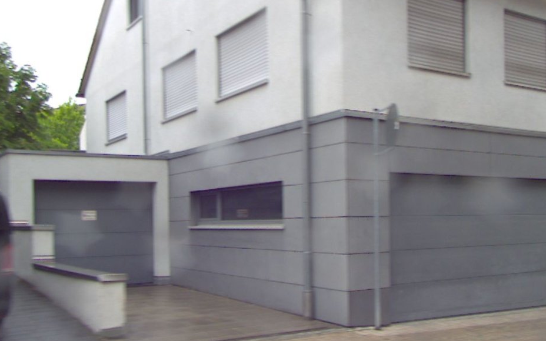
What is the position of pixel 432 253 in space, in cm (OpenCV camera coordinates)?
(254, 128, 941)

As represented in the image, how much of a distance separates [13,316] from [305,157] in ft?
15.0

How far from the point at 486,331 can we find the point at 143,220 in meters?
7.80

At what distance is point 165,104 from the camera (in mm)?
13420

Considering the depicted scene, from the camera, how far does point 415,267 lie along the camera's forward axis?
9.12 meters

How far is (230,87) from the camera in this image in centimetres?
1102

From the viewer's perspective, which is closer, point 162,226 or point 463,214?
point 463,214

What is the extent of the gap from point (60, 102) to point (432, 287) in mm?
33483

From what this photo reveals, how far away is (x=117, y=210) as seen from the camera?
12730mm

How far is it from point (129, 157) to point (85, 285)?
18.6ft

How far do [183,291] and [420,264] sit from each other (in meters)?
4.43

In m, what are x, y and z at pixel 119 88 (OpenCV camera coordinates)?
(-4.29, -2.18, 16.06)

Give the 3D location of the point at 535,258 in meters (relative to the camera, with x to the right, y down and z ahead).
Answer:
(4.83, 1.59, 11.00)

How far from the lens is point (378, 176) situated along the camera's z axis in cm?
857

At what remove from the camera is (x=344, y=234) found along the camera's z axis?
8154 millimetres

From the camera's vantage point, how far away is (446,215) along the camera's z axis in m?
9.63

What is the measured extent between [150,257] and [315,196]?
231 inches

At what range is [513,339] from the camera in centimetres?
768

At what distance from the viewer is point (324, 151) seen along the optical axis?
847cm

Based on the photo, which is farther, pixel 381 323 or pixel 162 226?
pixel 162 226

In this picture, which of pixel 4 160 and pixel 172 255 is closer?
pixel 4 160

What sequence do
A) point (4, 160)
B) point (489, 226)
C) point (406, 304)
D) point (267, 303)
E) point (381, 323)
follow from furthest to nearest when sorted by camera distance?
point (4, 160)
point (489, 226)
point (267, 303)
point (406, 304)
point (381, 323)

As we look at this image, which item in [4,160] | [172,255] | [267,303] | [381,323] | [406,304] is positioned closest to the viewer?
[381,323]
